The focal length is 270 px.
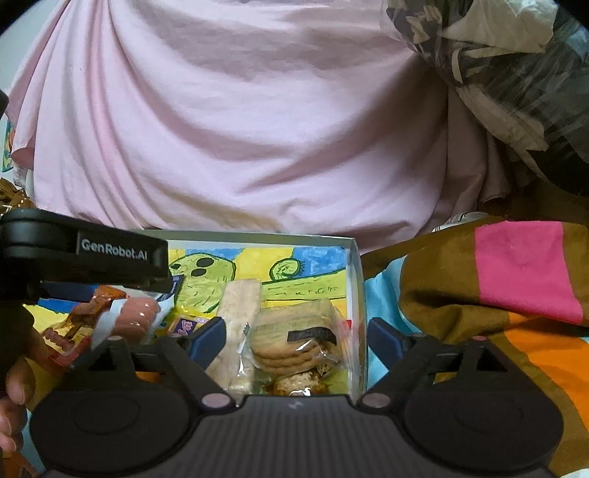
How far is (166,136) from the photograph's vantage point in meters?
0.339

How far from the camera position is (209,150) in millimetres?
340

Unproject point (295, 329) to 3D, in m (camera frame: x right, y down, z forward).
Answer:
(-0.001, 0.041, 0.148)

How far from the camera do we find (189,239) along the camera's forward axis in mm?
355

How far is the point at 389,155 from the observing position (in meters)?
0.347

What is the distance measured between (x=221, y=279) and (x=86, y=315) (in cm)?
15.4

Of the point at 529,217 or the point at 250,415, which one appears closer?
the point at 250,415

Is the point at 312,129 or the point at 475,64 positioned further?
the point at 312,129

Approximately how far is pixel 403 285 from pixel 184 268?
25.3 centimetres

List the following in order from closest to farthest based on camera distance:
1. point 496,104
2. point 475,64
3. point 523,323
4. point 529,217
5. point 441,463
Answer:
1. point 441,463
2. point 523,323
3. point 475,64
4. point 496,104
5. point 529,217

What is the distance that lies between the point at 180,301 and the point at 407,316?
8.40 inches

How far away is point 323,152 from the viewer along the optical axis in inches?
13.08

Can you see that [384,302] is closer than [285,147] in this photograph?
Yes

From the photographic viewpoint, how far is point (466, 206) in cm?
31.0

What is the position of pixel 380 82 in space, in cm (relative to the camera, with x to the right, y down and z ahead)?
(11.9, -24.6, 31.7)

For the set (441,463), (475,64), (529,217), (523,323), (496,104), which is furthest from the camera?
(529,217)

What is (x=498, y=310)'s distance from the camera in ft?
0.468

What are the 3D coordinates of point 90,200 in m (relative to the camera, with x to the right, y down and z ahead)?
(-0.333, -0.088, 0.343)

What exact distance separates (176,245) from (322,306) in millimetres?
271

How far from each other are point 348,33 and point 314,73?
0.303ft

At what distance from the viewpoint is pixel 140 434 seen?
0.039 metres

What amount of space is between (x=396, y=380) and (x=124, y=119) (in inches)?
18.44

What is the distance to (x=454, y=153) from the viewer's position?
33.5cm
